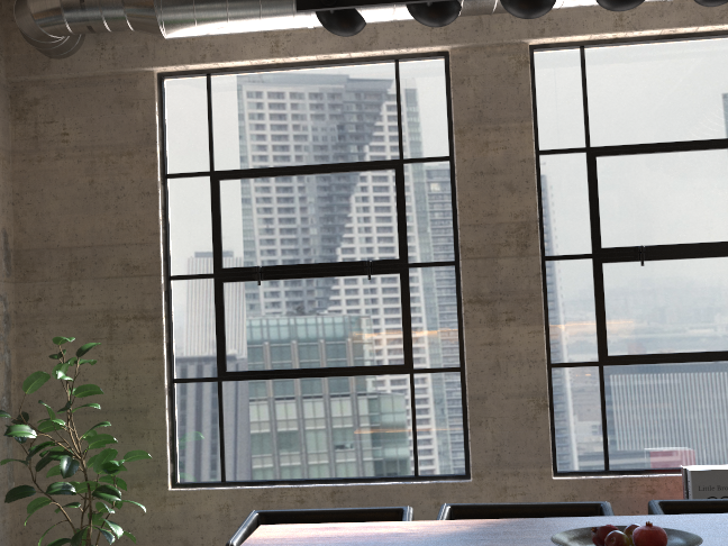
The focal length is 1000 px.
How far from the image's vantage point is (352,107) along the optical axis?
6020 millimetres

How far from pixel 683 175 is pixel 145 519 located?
3.74m

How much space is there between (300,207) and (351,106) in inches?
26.8

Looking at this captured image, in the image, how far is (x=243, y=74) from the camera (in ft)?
20.0

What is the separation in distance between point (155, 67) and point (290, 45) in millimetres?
830

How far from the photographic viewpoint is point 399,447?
5848 mm

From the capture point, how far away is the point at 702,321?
5.77 metres

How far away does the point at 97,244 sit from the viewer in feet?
19.7

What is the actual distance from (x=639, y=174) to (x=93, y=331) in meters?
3.36

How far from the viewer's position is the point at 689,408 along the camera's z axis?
18.8ft

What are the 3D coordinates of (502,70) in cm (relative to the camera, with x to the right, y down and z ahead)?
(81, -119, 589)

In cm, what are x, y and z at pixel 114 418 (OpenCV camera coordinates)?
(-150, 87, 591)

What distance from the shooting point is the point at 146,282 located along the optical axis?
5.96 m

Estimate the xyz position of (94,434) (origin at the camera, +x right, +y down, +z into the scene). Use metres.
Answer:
(-1.53, 0.92, 5.59)

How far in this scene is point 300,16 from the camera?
5.38 m

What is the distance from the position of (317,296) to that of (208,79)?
1491 mm

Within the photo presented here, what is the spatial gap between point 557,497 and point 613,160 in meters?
1.98

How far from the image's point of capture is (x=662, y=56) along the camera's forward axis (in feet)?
19.4
